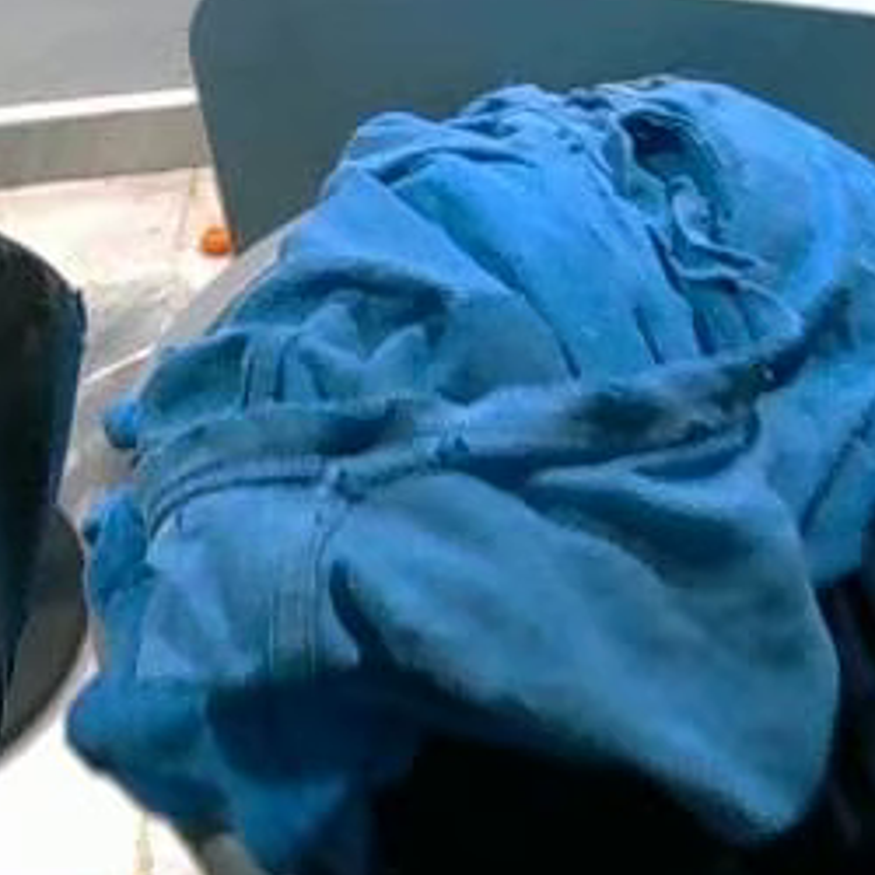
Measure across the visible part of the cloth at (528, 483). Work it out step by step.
Actual size ≈ 19.2 cm
Opposite edges: (121, 432), (864, 525)
Size in pixels = √((864 − 121)² + (525 − 432)²) = 749 px
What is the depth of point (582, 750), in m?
0.29
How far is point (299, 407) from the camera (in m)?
0.30
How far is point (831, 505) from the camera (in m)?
0.37
